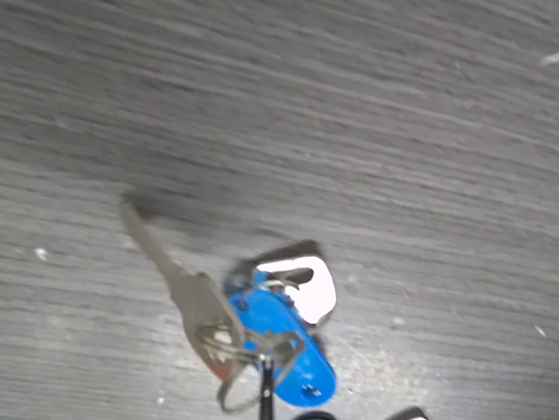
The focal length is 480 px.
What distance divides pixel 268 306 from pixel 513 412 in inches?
4.21

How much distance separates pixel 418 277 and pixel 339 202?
0.118 feet

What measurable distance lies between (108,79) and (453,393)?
14.7 centimetres

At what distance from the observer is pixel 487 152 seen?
0.14 metres

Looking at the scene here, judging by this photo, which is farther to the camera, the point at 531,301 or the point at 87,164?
the point at 531,301

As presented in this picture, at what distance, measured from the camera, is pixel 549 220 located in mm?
154

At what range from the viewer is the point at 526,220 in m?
0.15

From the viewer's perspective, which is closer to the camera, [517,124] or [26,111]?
[26,111]

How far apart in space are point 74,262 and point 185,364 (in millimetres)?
45

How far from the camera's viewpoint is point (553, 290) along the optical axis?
0.530 feet

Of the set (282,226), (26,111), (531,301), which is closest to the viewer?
(26,111)

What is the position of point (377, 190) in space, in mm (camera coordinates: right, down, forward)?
(28, -5, 141)

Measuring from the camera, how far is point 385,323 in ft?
0.51

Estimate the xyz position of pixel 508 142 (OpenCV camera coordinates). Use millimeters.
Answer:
(65, -17, 145)

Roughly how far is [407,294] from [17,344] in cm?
12.1

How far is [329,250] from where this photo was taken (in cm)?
14.4

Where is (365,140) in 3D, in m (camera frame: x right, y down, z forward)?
(0.024, -0.017, 0.137)

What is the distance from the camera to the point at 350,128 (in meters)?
0.14

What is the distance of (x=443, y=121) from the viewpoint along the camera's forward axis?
139 millimetres

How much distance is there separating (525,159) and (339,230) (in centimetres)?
5.8

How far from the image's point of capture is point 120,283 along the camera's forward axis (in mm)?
135

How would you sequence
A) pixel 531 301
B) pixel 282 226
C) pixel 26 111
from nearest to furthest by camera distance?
pixel 26 111, pixel 282 226, pixel 531 301

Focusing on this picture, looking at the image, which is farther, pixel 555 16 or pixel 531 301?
pixel 531 301
